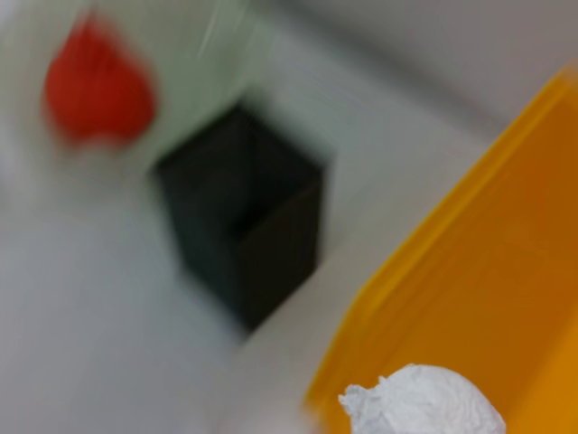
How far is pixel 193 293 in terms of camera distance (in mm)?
370

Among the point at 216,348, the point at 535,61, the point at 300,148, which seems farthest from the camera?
the point at 535,61

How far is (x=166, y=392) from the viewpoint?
0.336 metres

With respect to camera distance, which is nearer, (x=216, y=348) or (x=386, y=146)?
(x=216, y=348)

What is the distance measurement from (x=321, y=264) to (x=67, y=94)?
22.7 cm

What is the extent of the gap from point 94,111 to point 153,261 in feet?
0.410

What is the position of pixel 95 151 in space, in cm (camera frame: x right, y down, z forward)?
(-15.7, -5.3, 43.3)

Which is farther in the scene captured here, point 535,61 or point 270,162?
point 535,61

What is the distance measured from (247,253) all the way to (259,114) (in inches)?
3.19

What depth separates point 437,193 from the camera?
0.417 metres

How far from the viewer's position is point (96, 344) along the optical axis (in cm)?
35.2

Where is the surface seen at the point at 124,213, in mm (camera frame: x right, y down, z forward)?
(-126, -3, 403)

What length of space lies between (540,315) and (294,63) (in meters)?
0.288

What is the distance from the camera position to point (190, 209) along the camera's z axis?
0.294m

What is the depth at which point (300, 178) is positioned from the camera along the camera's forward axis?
318 millimetres

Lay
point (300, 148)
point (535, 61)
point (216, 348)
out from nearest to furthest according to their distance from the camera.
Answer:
point (300, 148) → point (216, 348) → point (535, 61)

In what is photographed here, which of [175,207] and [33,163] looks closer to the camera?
[175,207]

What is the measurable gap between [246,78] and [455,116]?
0.593 feet

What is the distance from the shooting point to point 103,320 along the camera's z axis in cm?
36.0

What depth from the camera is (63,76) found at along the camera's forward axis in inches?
16.16

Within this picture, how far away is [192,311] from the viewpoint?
0.363 m

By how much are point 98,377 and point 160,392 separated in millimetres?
40

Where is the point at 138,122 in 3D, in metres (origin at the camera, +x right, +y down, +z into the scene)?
(-0.122, -0.075, 0.429)
